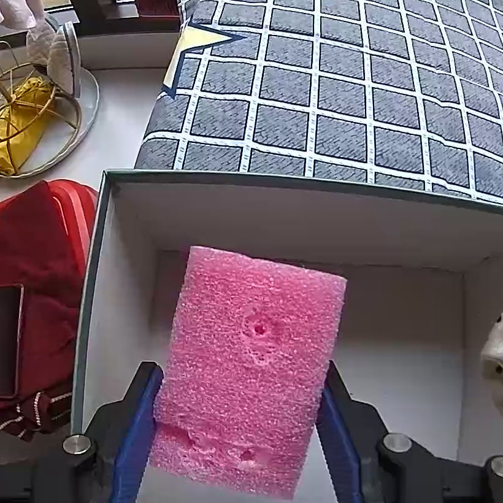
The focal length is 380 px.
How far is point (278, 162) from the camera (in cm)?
24.2
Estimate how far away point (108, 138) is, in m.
0.894
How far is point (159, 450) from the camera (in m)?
0.102
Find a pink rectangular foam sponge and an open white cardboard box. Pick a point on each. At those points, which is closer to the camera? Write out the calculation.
Pink rectangular foam sponge: at (251, 374), depth ≈ 10.3 cm
Open white cardboard box: at (331, 220), depth ≈ 16.2 cm
Comparison: 10.3 < 16.2
Closer to the camera: pink rectangular foam sponge
